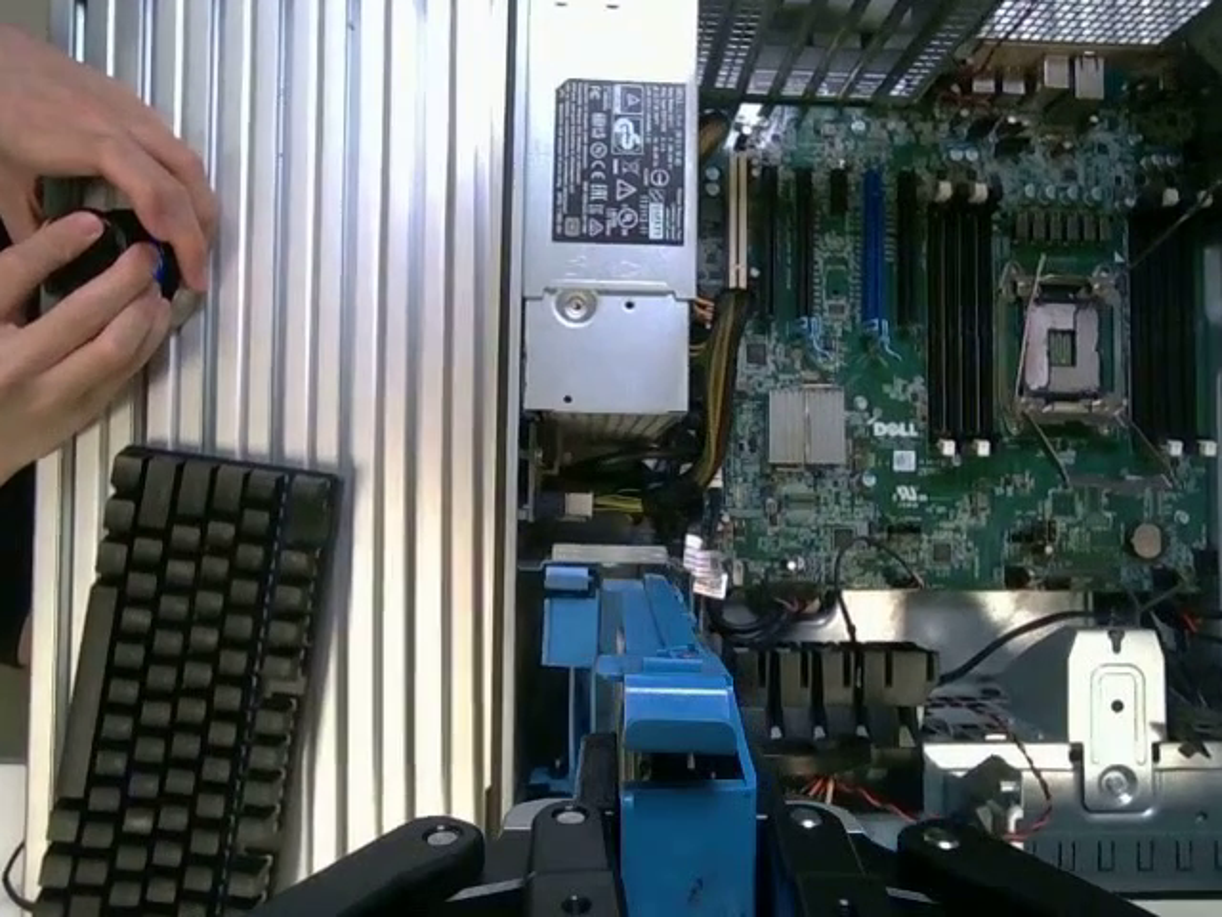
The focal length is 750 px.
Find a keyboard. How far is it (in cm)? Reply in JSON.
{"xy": [214, 553], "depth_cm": 40.3}
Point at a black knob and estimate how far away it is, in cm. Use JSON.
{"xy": [121, 228], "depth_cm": 40.6}
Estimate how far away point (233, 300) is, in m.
0.441
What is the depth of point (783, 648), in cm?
35.8
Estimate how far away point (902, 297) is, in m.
0.432
